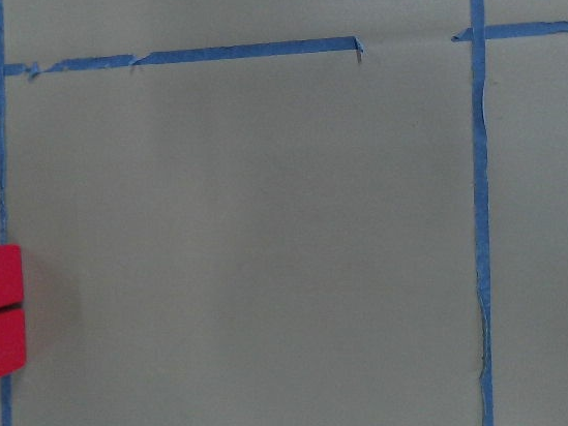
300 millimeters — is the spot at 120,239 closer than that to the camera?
No.

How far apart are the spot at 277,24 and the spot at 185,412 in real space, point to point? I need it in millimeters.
320

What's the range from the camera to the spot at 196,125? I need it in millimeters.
389

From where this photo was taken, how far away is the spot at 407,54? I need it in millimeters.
357

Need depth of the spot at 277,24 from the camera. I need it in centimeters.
37.5

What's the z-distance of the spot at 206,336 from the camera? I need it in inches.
15.4

